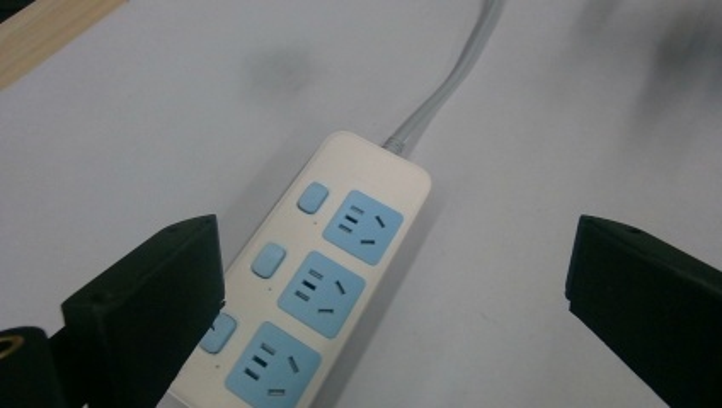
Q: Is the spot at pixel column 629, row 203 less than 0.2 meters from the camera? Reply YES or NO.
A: NO
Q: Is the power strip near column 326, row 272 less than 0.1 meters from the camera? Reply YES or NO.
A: NO
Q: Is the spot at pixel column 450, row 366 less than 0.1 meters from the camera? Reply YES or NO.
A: NO
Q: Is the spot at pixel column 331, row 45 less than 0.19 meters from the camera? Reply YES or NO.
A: NO
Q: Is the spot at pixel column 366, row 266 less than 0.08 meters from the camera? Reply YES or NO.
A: NO
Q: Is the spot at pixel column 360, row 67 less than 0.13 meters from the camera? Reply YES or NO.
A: NO
